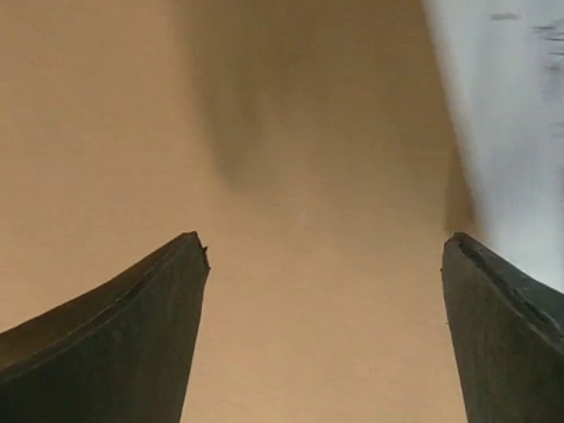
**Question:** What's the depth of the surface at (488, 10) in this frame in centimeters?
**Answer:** about 13.7 centimetres

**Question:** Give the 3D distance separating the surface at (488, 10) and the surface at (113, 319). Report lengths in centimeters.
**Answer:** about 10.7 centimetres

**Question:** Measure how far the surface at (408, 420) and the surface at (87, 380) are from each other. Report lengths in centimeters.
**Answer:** about 16.4 centimetres

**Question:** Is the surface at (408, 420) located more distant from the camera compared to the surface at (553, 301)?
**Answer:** yep

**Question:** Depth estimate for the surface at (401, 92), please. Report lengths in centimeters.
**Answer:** about 15.3 centimetres

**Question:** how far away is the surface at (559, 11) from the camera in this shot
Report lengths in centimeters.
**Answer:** about 13.2 centimetres

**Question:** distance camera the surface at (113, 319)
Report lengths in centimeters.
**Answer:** about 9.3 centimetres

